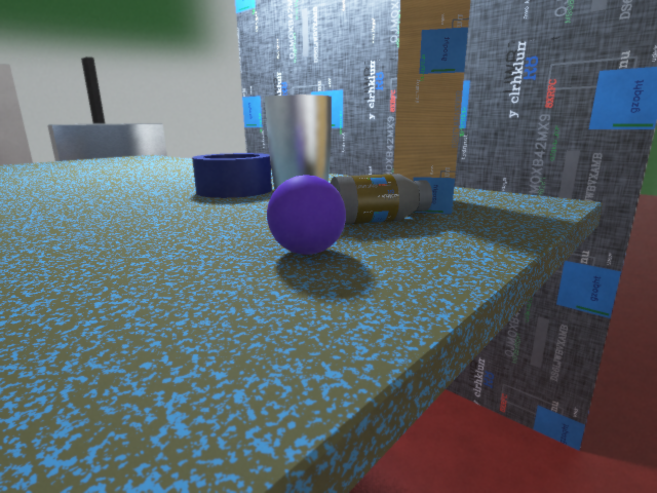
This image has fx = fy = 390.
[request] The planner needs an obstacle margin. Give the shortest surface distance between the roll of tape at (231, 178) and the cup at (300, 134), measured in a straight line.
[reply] around 3.6cm
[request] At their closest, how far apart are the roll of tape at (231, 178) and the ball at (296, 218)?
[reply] around 21.7cm
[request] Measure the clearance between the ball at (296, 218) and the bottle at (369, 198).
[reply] around 3.9cm
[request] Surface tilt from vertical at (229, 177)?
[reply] around 0 degrees
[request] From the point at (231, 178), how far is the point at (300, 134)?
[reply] around 12.3cm
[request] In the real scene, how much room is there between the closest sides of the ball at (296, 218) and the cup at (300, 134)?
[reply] around 13.8cm
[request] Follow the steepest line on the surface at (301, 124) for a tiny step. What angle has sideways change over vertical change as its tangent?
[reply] around 1 degree
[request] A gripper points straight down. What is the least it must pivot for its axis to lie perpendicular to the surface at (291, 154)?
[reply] around 87 degrees
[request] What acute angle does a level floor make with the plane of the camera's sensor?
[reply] around 72 degrees
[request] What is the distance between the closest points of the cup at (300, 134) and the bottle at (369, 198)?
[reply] around 6.8cm
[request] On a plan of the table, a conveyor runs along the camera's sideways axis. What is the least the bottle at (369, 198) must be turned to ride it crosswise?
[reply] around 76 degrees
